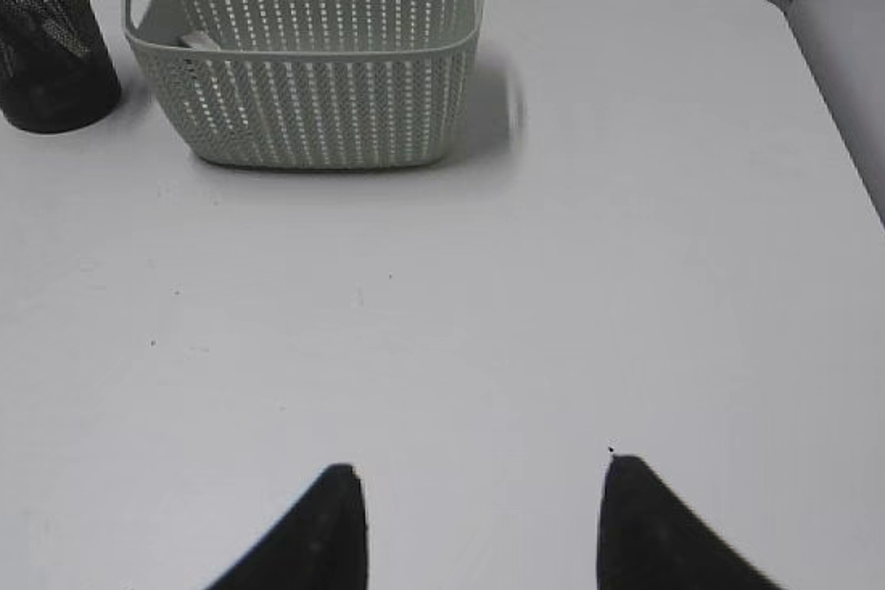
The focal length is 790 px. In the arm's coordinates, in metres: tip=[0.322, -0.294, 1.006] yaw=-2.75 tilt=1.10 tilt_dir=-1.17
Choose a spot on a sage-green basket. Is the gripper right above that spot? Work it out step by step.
Sage-green basket: pixel (308, 82)
Spot straight below the gripper: below the image
Offset right in the image ≈ -0.098 m
Offset up in the image ≈ 0.346 m
Image right, in the arm's axes = (cos(yaw), sin(yaw)) = (cos(-2.75), sin(-2.75)) = (-0.924, -0.382)
Image up, in the arm's axes = (-sin(yaw), cos(yaw)) = (0.382, -0.924)
Move = offset right · image right + offset up · image up = -0.098 · (-0.924, -0.382) + 0.346 · (0.382, -0.924) = (0.223, -0.282) m
New position = tip + move = (0.322, -0.294) + (0.223, -0.282) = (0.545, -0.576) m
Length of the move = √(0.223² + (-0.282)²) = 0.360 m
Lined up (within 0.02 m)? 0.360 ≥ 0.02, so no
